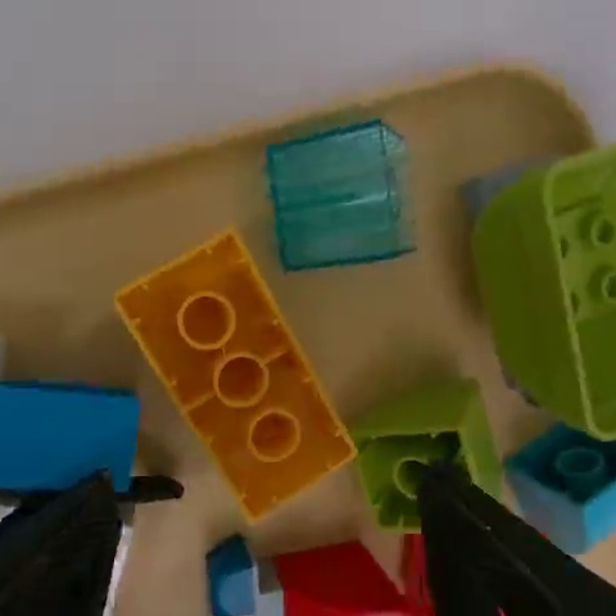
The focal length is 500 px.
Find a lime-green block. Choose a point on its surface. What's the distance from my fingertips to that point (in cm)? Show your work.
Where the fingertips would meet: at (271, 494), depth ≈ 9.5 cm
Lime-green block: at (570, 240), depth ≈ 13.8 cm
Forward = object depth - fingertip depth = 13.8 - 9.5 = 4.3 cm
Right of the fingertips ≈ 8.3 cm
Down from the fingertips ≈ -5.4 cm
Straight-line distance = √(forward² + right² + down²) = √(4.3² + 8.3² + (-5.4)²) = 10.8 cm
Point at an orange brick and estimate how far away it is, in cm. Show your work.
Pixel: (204, 321)
Edge pixels: (172, 262), (306, 486)
Size in the image = √((306 - 172)² + (486 - 262)²) = 261 px
True size ≈ 6.2 cm
Depth = focal length × true size / size in the image = 500 × 6.2 / 261 = 11.9 cm
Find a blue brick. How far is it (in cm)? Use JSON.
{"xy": [581, 487], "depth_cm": 14.5}
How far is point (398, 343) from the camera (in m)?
0.15
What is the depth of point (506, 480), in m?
0.17
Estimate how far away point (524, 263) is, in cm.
11.8
